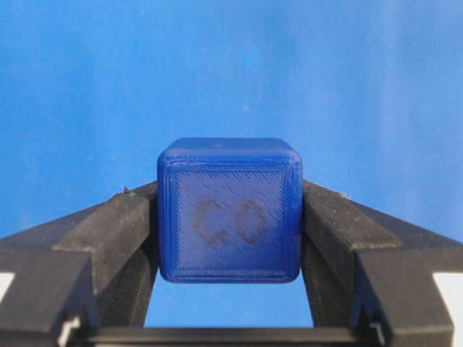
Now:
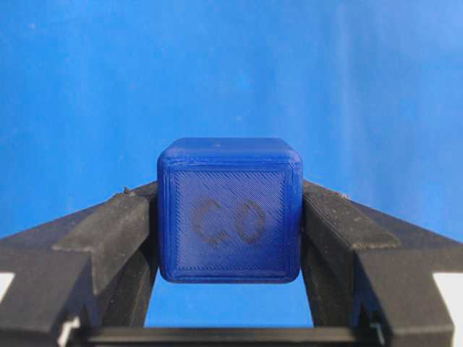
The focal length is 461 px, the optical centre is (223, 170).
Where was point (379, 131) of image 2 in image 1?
[436, 124]
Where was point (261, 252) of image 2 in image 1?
moved
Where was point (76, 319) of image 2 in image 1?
on the gripper
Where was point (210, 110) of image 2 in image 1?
[209, 92]
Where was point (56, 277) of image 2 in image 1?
on the gripper
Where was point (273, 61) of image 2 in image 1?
[298, 26]
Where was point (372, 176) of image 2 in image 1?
[422, 183]
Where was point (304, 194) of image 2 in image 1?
on the gripper
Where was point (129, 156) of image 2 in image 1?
[100, 154]
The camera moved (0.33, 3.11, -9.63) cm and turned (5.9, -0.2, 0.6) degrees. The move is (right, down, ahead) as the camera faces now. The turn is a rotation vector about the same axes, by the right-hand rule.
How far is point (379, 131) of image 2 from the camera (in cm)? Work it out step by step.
Same point in image 1: (436, 124)
Lens distortion: small
Without the rotation = (436, 124) rotated by (-5.9, 0.2, -0.6) degrees = (437, 169)
Shift in x = 437 − 379 = 58 px
Pixels from centre = 437 − 223 = 214 px
Depth = (focal length × move right − pixels from centre × move ahead) / shift = (461 × 0.33 − 214 × (-9.63)) / 58 = (152.13 − (-2060.82)) / 58 = 2212.95 / 58 = 38.2 cm
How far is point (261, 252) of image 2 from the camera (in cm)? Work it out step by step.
Same point in image 1: it moved, so can't triangulate
Depth by eye ≈ 13.4 cm
